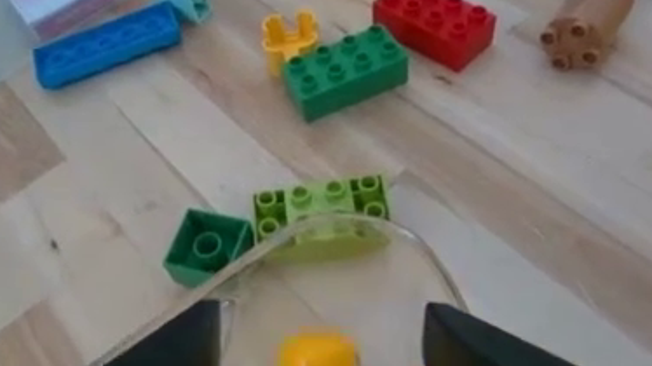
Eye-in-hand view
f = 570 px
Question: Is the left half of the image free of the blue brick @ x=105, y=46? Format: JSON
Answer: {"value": "no"}

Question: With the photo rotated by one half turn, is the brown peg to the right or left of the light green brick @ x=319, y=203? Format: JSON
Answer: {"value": "left"}

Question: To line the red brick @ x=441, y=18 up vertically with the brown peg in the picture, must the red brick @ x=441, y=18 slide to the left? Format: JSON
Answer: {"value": "no"}

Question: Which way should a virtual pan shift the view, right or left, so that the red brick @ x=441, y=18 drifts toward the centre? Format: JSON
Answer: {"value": "right"}

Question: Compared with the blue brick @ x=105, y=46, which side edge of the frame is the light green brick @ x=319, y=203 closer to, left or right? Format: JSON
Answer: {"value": "right"}

